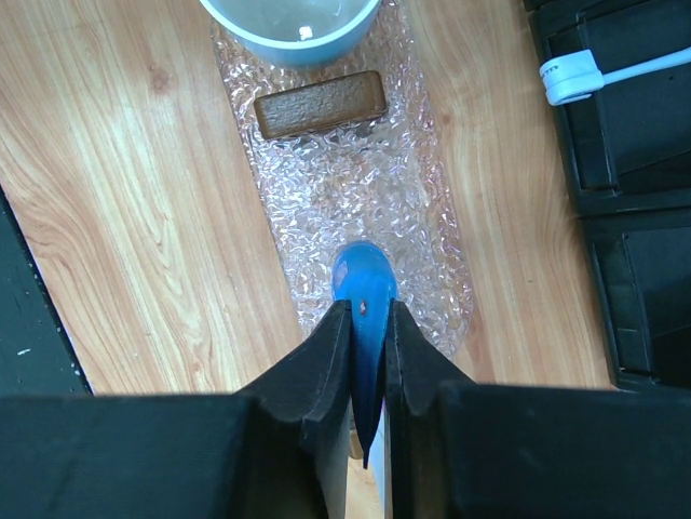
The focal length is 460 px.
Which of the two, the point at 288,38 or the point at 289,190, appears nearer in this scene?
the point at 289,190

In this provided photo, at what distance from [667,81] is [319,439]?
33.4 cm

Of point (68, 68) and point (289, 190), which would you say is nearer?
point (289, 190)

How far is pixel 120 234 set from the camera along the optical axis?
30.4 centimetres

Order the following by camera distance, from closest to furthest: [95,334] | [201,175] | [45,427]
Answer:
[45,427] → [201,175] → [95,334]

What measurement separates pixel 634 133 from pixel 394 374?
290mm

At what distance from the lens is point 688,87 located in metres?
0.285

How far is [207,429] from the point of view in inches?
1.33

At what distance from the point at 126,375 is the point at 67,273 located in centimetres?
7.9

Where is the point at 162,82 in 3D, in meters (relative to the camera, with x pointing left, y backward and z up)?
(0.111, -0.284, 0.107)

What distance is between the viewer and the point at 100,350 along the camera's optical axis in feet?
1.050

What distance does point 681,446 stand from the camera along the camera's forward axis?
0.101 feet

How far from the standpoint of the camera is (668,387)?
0.272 m

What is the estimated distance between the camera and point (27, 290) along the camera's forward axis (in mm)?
309

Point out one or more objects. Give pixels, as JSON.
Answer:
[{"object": "blue toothpaste tube", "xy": [364, 283]}]

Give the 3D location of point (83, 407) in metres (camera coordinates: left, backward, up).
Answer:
(0.019, -0.035, -0.011)

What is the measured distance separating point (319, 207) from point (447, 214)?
0.107 m

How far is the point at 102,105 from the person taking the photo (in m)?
0.287
